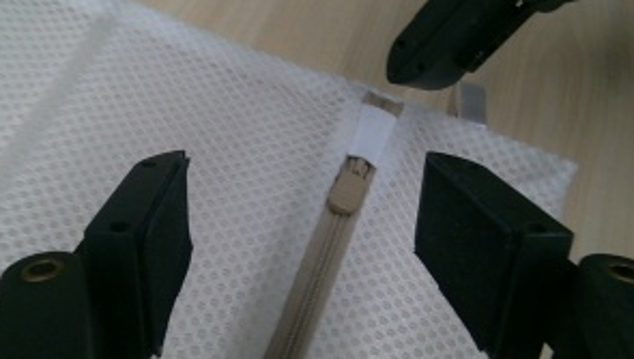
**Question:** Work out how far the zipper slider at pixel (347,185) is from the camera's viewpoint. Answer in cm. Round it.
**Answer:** roughly 17 centimeters

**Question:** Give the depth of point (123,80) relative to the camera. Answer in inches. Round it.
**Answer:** roughly 7 inches

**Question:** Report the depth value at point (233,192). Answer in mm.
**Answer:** roughly 164 millimeters

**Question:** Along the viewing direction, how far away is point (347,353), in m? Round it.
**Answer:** roughly 0.15 meters

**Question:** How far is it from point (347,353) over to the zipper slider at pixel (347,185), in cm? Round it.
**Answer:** roughly 6 centimeters

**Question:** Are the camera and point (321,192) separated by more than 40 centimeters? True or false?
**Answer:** false

